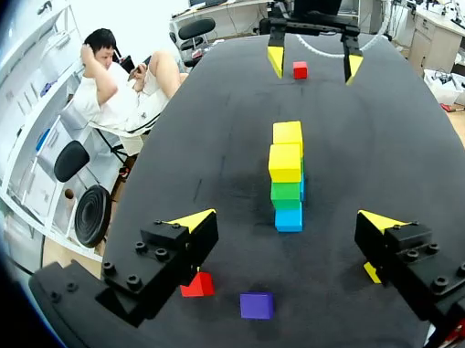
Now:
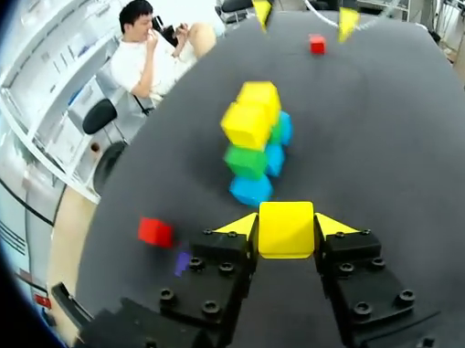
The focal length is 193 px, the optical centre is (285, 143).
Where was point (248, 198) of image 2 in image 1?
[291, 226]
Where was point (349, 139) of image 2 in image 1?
[354, 155]
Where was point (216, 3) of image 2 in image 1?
[170, 29]
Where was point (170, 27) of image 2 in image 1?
[128, 58]
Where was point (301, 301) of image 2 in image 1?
[360, 296]
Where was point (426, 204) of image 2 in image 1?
[425, 193]
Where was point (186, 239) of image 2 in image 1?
[233, 281]
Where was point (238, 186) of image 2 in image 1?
[279, 218]
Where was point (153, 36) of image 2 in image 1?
[114, 69]
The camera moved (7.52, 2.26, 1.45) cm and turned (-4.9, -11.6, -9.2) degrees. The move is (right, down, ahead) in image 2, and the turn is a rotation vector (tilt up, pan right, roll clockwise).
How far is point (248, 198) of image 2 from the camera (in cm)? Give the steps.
Same point in image 1: (291, 226)
Lens distortion: too large to triangulate
Depth by eye ~ 19.4 cm
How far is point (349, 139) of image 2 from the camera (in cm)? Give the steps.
Same point in image 1: (354, 155)
Lens distortion: small
With the camera's turn undone = (354, 155) rotated by (4.9, 11.6, 9.2) degrees = (400, 154)
Parallax in x = 400 - 349 = 51 px
Pixels from centre = 400 - 285 = 115 px
Depth = (focal length * move right - pixels from centre * move ahead) / parallax = (193 * 7.52 - 115 * 1.45) / 51 = (1451.36 - 166.75) / 51 = 1284.61 / 51 = 25.2 cm
